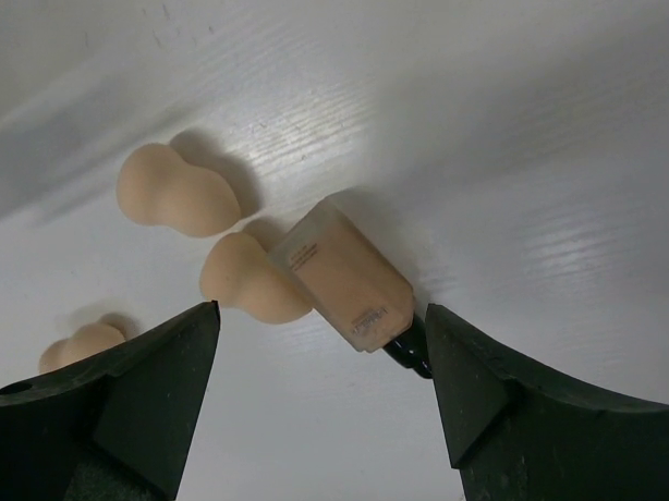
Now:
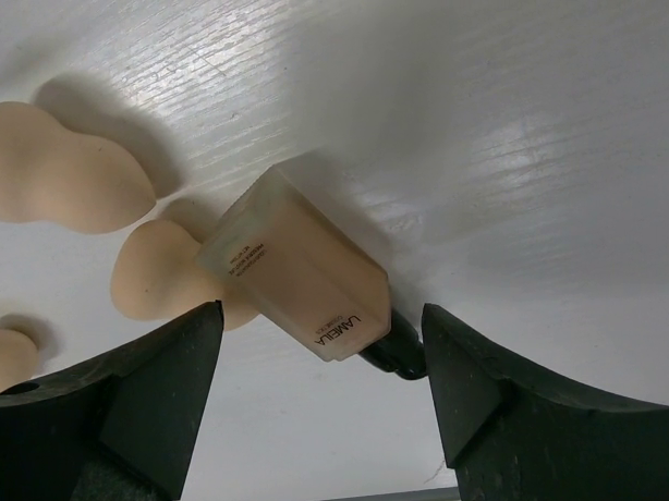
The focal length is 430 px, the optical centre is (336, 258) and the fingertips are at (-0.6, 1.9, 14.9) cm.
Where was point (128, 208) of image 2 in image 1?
[221, 219]
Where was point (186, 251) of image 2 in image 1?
[259, 252]
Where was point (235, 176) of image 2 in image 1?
[300, 203]
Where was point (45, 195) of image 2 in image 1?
[167, 207]
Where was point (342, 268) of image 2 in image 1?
[375, 271]
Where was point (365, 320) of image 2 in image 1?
[391, 313]
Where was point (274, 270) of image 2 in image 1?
[323, 267]
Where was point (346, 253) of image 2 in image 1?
[379, 263]
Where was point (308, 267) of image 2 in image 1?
[349, 265]
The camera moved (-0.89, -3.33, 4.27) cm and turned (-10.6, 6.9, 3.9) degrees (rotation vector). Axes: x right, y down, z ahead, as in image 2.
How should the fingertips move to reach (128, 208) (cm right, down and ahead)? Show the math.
Match in image 1: (221, 219)
Lens distortion: small
Corrected for the turn = (221, 219) rotated by (10.6, -6.9, -3.9) degrees = (153, 144)
Shift in y = 144 - 208 = -64 px
Pixels from centre = 144 - 258 = -114 px
Depth = (focal length * move down - pixels from centre * move ahead) / shift = (430 * (-3.33) - (-114) * 4.27) / (-64) = (-1431.9 - (-486.78)) / (-64) = -945.12 / (-64) = 14.8 cm
Right of the camera = (x - centre x) * depth / focal length = (128 - 336) * 14.8 / 430 = -7.2 cm
Down from the camera = (y - centre y) * depth / focal length = (208 - 258) * 14.8 / 430 = -1.7 cm
Offset = (right, down, depth) - fingertips = (-7.2, -1.7, 14.8) - (-0.6, 1.9, 14.9) = (-6.6, -3.6, -0.1) cm
Between the fingers? no
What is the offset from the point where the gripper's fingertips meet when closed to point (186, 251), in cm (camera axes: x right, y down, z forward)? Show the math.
Match in image 1: (259, 252)
Lens distortion: small
Corrected for the turn = (259, 252) rotated by (10.6, -6.9, -3.9) degrees = (199, 177)
Shift in y = 177 - 251 = -74 px
Pixels from centre = 177 - 258 = -81 px
Depth = (focal length * move down - pixels from centre * move ahead) / shift = (430 * (-3.33) - (-81) * 4.27) / (-74) = (-1431.9 - (-345.87)) / (-74) = -1086.03 / (-74) = 14.7 cm
Right of the camera = (x - centre x) * depth / focal length = (186 - 336) * 14.7 / 430 = -5.1 cm
Down from the camera = (y - centre y) * depth / focal length = (251 - 258) * 14.7 / 430 = -0.2 cm
Offset = (right, down, depth) - fingertips = (-5.1, -0.2, 14.7) - (-0.6, 1.9, 14.9) = (-4.5, -2.1, -0.2) cm
Between the fingers? maybe
